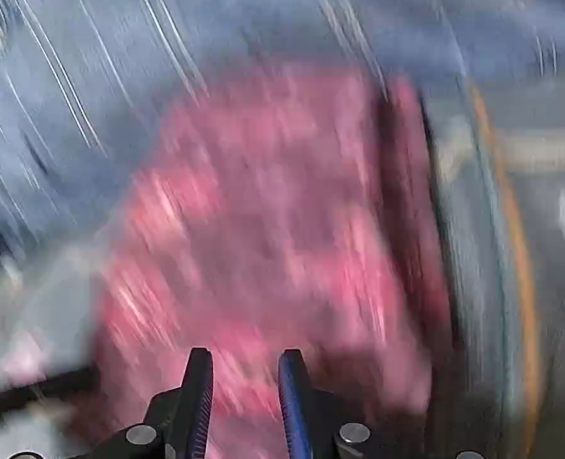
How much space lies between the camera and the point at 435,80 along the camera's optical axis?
0.276 m

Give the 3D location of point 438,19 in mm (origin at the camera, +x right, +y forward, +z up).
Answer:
(126, 256, 163)

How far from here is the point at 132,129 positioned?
388 mm

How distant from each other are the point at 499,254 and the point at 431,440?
0.272 feet

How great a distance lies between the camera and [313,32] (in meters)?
0.290

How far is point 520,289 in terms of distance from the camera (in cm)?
13.7

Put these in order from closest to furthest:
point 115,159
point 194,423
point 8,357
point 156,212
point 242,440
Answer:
point 194,423, point 242,440, point 156,212, point 8,357, point 115,159

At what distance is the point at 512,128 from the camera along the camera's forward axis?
197mm

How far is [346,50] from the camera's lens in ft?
0.958

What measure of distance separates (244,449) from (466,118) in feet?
0.744

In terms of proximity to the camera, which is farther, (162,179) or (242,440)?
(162,179)

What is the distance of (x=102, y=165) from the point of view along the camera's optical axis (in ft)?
1.391

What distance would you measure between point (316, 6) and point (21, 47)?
1.141ft

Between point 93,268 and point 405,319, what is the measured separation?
1.034 ft

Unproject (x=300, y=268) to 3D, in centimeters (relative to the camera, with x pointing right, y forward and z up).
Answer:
(0.8, 17.9, -1.8)

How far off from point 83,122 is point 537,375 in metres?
0.463

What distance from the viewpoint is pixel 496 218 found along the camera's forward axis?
0.539 feet

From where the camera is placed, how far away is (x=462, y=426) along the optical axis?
12.3 centimetres

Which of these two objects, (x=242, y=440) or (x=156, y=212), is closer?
(x=242, y=440)

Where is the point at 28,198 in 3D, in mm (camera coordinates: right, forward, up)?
(-368, 484, 51)

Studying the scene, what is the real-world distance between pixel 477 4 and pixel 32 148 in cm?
52.5

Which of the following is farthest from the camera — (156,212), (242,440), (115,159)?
(115,159)
